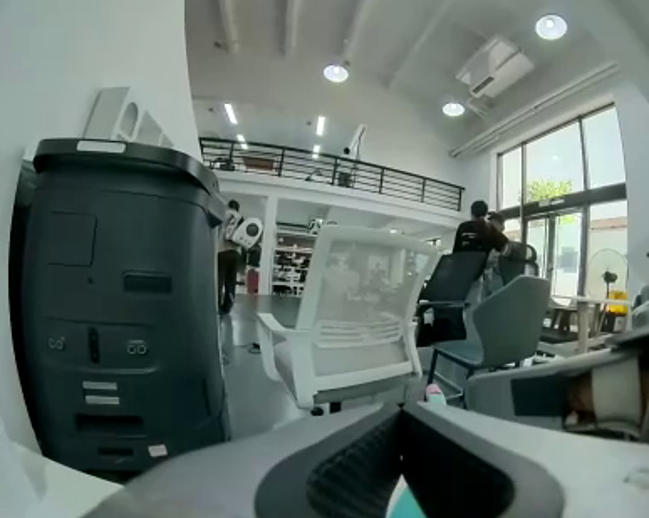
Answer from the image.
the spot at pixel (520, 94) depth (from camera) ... 138.1 in.
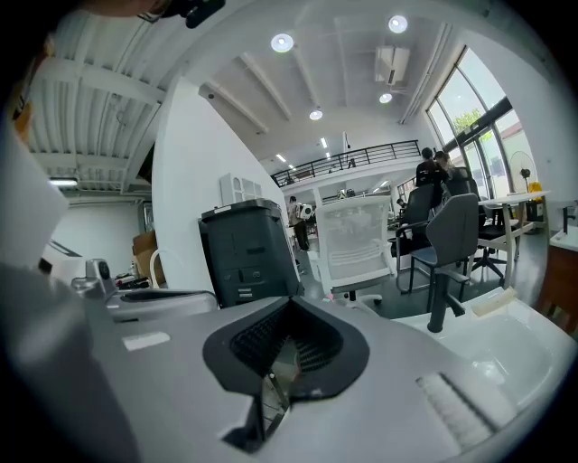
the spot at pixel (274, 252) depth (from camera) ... 34.1 in.
